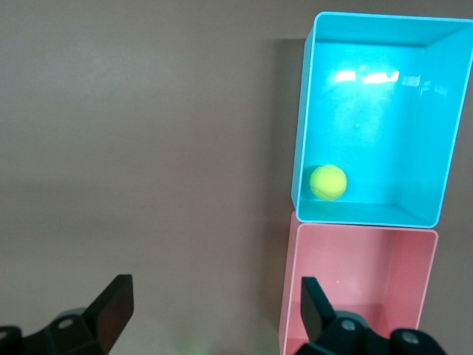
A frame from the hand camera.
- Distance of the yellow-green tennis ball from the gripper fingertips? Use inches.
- 15.0 in.
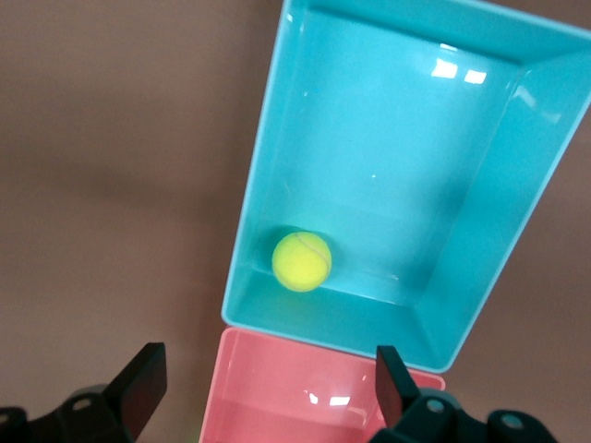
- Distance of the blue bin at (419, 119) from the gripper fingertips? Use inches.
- 12.4 in.
